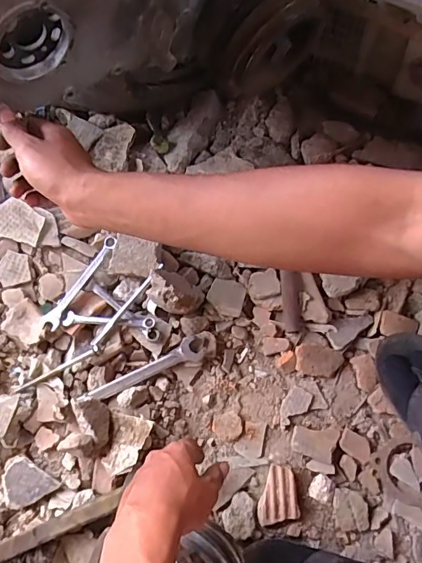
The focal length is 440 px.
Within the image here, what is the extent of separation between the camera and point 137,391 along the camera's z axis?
57.6cm

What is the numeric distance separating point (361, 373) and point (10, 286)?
0.508 m

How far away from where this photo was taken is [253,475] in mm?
568

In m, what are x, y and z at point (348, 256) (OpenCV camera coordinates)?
(0.102, -0.018, 0.324)

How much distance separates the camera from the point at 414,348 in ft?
1.927

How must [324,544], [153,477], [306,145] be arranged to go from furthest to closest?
[306,145]
[324,544]
[153,477]

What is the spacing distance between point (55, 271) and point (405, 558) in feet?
1.925

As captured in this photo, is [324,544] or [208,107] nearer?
[324,544]

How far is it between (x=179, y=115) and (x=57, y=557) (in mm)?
645

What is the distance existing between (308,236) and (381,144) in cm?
44.4

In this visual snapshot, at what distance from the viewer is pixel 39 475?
0.548 meters

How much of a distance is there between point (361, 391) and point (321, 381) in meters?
0.058

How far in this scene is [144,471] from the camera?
1.239 feet

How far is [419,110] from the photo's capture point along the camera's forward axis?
2.212 ft

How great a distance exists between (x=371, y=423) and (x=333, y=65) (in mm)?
534

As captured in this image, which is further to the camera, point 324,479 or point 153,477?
point 324,479

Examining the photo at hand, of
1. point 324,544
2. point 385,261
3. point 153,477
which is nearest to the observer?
point 385,261

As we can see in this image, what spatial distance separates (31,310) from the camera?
600 mm

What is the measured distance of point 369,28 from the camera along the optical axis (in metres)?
0.579

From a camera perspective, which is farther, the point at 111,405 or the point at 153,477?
the point at 111,405

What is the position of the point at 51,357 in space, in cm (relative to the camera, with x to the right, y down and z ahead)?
(-21.4, 10.2, 59.2)

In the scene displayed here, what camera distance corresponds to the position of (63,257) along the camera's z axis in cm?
63.1

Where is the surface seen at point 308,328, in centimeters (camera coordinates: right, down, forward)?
(14.0, 6.7, 62.9)
